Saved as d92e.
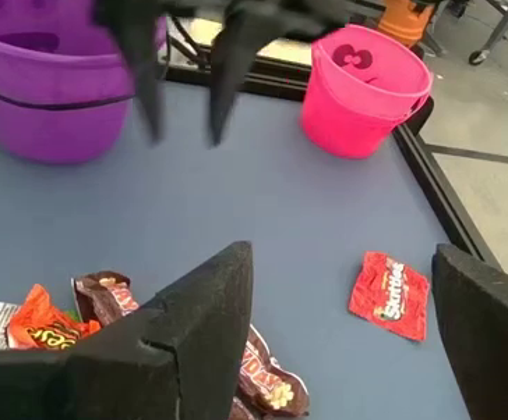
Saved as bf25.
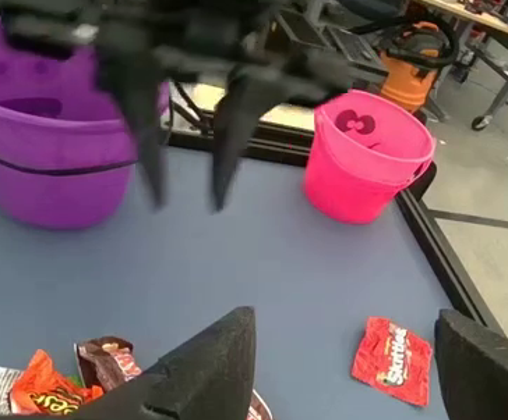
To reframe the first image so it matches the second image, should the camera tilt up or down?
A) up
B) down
A)
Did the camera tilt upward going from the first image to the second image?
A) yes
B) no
A)
